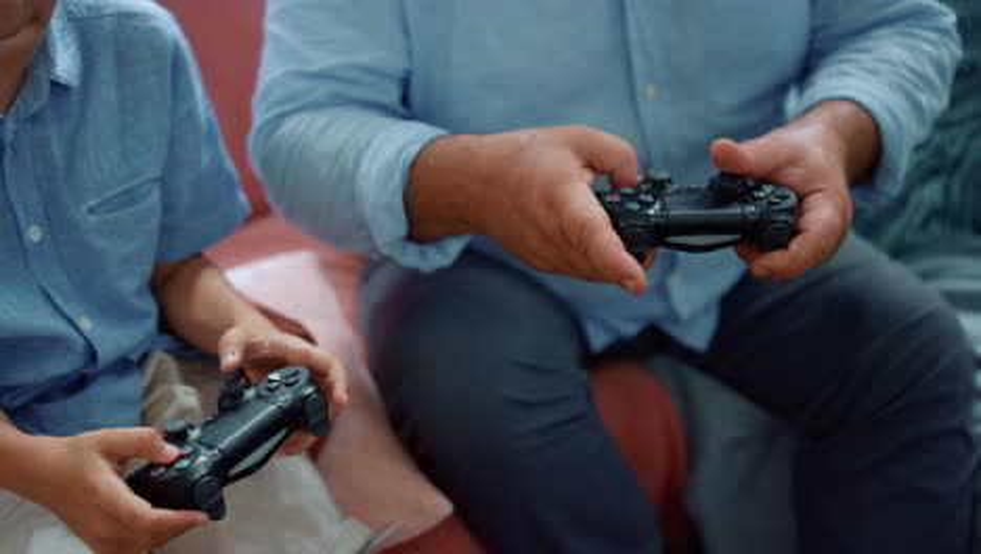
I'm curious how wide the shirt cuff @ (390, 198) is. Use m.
0.112 metres
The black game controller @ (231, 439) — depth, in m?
0.885 metres
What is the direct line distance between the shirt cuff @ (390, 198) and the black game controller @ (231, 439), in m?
0.248 metres
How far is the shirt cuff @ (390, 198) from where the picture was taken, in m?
1.037 metres
